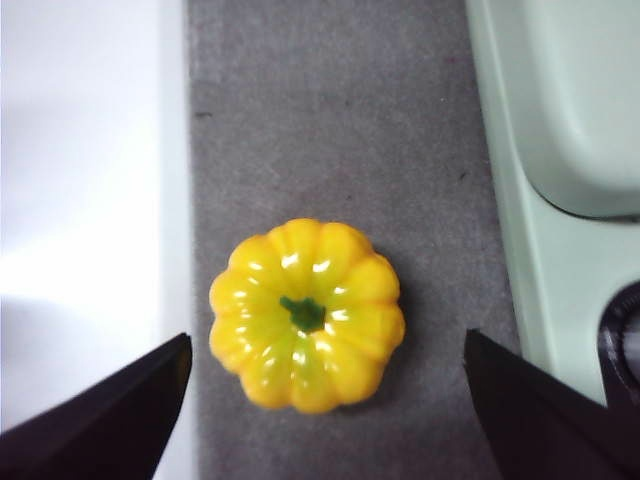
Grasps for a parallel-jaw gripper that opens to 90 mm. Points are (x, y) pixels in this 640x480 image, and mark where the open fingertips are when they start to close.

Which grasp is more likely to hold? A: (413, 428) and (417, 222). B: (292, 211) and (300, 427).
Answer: B

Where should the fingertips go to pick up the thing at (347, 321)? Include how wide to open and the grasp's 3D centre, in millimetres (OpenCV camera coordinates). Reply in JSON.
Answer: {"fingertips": [[225, 387], [388, 245]], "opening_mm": 90, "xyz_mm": [-8, 32, 190]}

